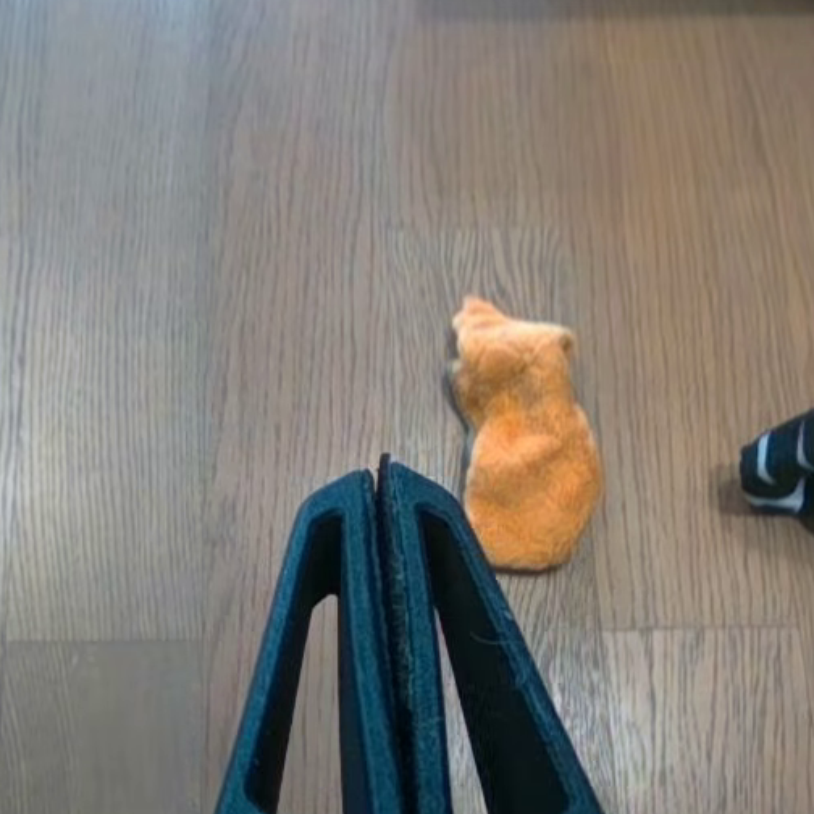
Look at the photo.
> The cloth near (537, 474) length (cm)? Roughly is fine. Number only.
16
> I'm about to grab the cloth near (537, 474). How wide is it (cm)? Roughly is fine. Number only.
7
